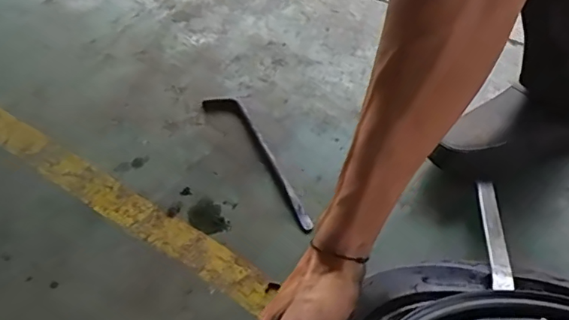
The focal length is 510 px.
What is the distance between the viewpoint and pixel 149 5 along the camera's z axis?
0.976m

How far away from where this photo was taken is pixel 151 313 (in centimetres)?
58.0

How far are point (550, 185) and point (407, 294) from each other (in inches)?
12.84

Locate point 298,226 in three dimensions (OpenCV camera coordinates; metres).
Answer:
(0.018, 0.082, 0.632)

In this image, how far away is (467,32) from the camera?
30.8 centimetres

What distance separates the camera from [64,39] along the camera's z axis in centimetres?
92.6

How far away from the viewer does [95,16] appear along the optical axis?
0.952 metres

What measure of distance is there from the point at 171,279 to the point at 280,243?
133mm

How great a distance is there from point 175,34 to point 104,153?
28.5cm

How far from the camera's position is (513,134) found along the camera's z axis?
0.607m

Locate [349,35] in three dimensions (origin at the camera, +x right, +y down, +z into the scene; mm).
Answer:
(113, -214, 876)

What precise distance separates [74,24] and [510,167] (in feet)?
2.538

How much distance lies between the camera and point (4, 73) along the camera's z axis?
92.6 centimetres

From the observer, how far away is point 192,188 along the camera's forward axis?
2.241 feet

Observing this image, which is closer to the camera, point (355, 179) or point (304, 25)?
point (355, 179)

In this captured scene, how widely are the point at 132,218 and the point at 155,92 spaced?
0.234 meters

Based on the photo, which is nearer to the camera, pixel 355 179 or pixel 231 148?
pixel 355 179

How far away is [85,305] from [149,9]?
582 millimetres

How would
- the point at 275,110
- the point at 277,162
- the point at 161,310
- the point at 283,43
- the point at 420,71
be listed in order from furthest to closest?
the point at 283,43
the point at 275,110
the point at 277,162
the point at 161,310
the point at 420,71

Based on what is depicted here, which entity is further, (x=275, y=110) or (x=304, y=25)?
(x=304, y=25)

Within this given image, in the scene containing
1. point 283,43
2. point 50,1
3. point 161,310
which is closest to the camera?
point 161,310

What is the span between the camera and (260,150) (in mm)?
707

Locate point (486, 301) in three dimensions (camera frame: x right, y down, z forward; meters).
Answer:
(0.180, 0.126, 0.443)
